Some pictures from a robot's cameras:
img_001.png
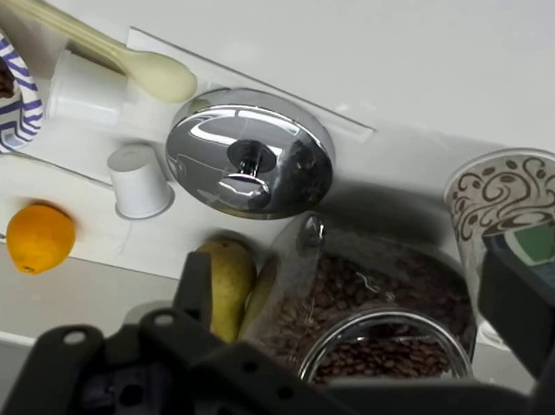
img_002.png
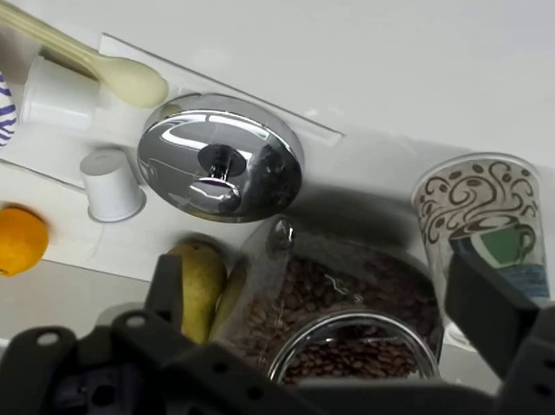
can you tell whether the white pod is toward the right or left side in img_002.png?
left
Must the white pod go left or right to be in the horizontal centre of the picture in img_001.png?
right
